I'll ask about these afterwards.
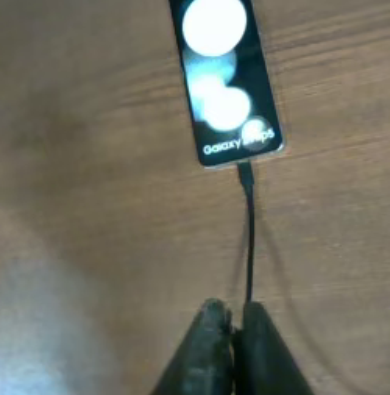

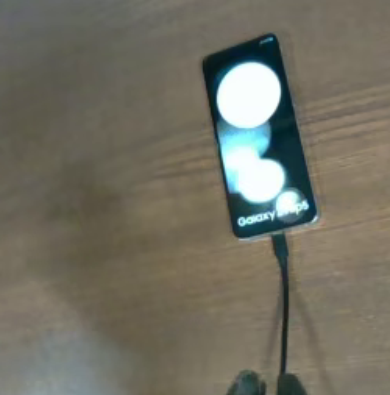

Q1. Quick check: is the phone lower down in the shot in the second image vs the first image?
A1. Yes.

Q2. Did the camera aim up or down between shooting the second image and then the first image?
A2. Down.

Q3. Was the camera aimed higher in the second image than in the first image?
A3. Yes.

